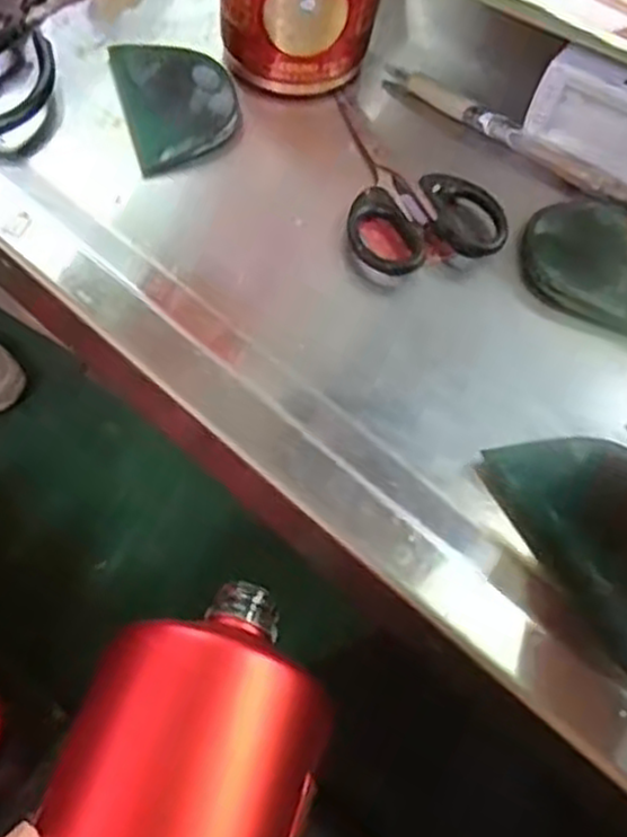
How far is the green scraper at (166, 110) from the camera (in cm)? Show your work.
Edges: (130, 43), (169, 172)
True span ≈ 6.7 cm
Span in the image = √((169 - 130)² + (172 - 43)²) = 135 px
Focal length ≈ 830 px
Distance from the camera = focal length · true span / span in the image = 830 · 6.7 / 135 = 41.2 cm
